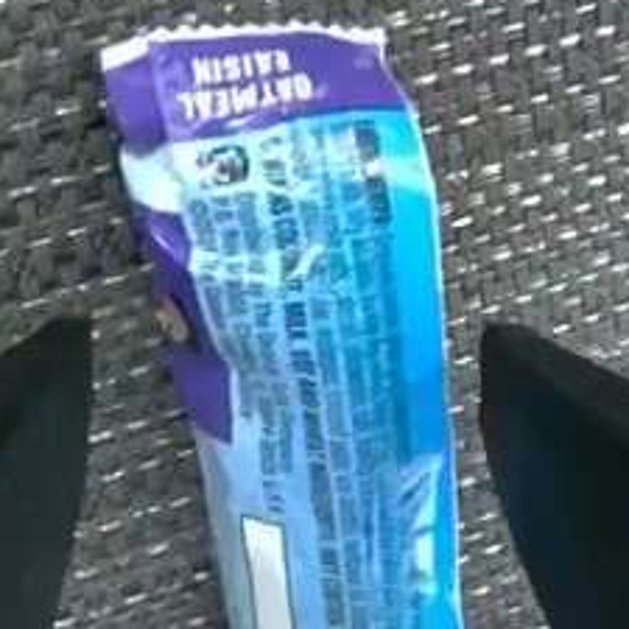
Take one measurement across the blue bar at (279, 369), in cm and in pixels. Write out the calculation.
True size ≈ 3.1 cm
Edges: (181, 393), (443, 332)
Size in the image = √((443 − 181)² + (393 − 332)²) = 269 px
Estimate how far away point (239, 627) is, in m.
0.112
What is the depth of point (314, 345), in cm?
9.4
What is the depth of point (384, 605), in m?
0.103
